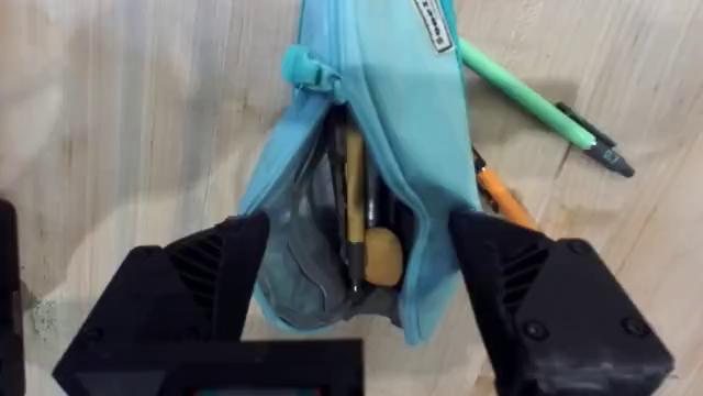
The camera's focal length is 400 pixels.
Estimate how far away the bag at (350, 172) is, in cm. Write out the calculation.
Real size ≈ 11.1 cm
Endpoints: (254, 172), (473, 172)
Apparent size = 473 - 254 = 219 px
Depth = focal length · real size / apparent size = 400 · 11.1 / 219 = 20.3 cm
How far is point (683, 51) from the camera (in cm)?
23.0
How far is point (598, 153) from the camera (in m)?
0.244
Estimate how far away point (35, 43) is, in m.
0.272
